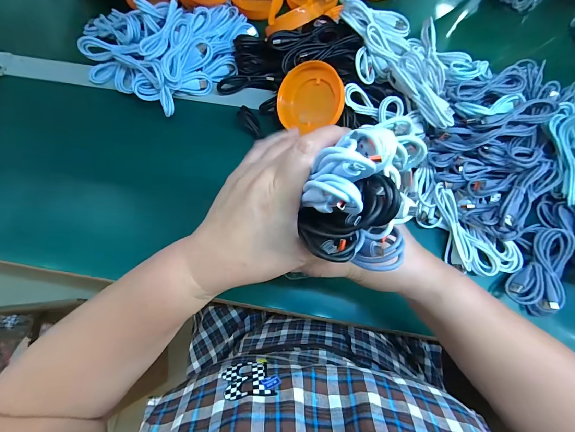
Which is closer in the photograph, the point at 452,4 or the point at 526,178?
the point at 526,178

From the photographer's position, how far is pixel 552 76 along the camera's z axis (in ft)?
1.845

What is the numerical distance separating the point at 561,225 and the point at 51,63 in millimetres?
894

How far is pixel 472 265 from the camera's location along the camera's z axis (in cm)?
36.7

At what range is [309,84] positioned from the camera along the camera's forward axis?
0.390 m

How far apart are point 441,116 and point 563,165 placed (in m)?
0.183

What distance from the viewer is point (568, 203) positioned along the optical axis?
37.2cm

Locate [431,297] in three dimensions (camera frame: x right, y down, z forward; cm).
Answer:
(12.2, 6.8, 23.1)

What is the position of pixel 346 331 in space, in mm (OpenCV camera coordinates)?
(85, 166, 397)

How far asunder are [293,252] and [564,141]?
0.428 metres

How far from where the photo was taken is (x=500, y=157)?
0.374 metres

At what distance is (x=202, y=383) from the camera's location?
0.759ft

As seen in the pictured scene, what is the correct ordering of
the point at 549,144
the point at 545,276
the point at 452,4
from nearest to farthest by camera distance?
the point at 545,276 < the point at 549,144 < the point at 452,4

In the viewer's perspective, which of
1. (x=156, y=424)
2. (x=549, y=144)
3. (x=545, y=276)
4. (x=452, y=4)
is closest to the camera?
(x=156, y=424)

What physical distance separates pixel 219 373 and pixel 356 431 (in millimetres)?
116

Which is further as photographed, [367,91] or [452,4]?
[452,4]

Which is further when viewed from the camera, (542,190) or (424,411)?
(542,190)

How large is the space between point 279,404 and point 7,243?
2.157 ft

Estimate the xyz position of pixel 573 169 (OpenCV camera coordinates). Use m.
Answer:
(0.379, -0.062, 0.364)

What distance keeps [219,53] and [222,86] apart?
0.202 ft

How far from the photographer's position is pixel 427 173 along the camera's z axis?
15.51 inches

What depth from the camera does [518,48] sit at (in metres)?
0.619

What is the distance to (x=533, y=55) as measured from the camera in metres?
0.587
